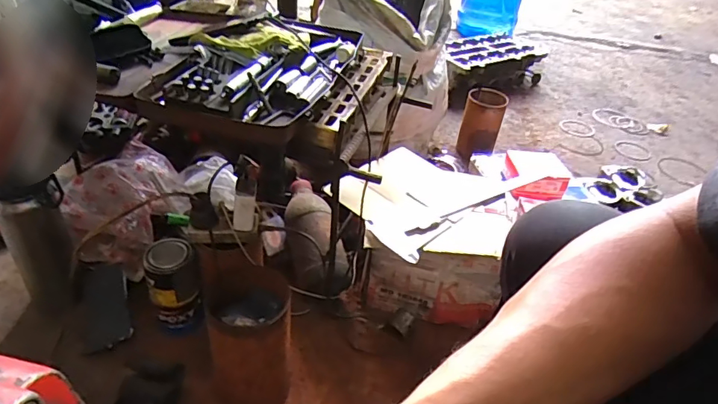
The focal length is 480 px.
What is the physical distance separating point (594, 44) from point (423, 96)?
1392 millimetres

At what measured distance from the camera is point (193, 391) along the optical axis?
27.34 inches

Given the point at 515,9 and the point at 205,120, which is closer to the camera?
the point at 205,120

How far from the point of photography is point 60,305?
2.455 ft

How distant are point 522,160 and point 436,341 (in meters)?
0.398

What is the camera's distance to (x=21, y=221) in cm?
66.9

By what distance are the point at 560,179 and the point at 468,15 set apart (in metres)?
1.326

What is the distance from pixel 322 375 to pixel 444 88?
0.722m

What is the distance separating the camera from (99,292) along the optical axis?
76.0cm

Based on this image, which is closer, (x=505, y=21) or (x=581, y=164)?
(x=581, y=164)

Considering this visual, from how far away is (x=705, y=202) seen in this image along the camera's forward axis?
0.930ft

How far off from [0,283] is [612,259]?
2.998ft

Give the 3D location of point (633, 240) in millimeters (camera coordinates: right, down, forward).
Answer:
(174, 24, 303)

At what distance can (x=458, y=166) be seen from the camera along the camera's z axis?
122.2 cm

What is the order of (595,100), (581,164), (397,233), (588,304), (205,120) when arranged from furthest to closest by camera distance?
(595,100) → (581,164) → (397,233) → (205,120) → (588,304)

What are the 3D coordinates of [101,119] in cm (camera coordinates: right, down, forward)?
(-48.9, -15.7, 90.9)

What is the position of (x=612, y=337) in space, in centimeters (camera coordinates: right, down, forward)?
(15.0, 8.0, 28.3)

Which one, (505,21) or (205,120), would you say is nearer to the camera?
(205,120)

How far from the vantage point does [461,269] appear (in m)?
0.740

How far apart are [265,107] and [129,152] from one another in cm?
44.5

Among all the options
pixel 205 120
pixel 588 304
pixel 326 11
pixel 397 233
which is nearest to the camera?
pixel 588 304

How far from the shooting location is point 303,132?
627 millimetres

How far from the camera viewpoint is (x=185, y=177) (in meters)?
0.865
